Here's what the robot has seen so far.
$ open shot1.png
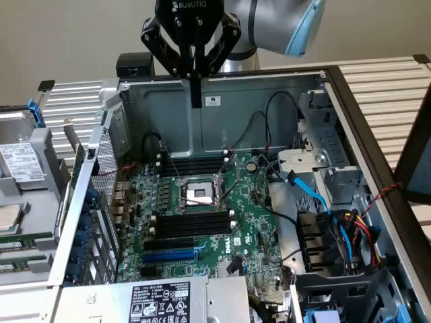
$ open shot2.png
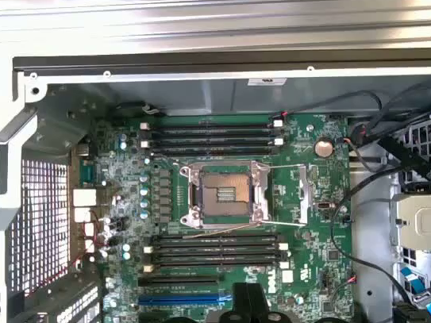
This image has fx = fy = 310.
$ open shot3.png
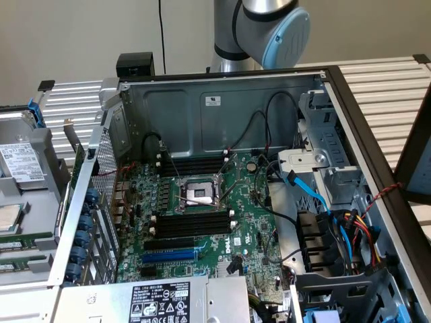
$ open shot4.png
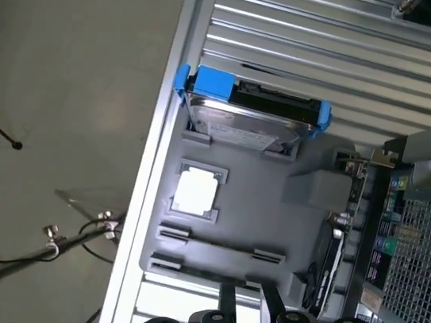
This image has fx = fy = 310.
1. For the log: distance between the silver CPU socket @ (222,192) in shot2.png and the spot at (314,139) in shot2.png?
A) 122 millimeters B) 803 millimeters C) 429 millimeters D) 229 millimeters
A
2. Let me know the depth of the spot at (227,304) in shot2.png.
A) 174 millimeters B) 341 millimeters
B
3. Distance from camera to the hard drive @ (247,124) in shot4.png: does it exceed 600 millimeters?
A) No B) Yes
A
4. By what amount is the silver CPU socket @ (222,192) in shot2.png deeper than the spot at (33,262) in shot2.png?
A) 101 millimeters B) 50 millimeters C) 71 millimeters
A
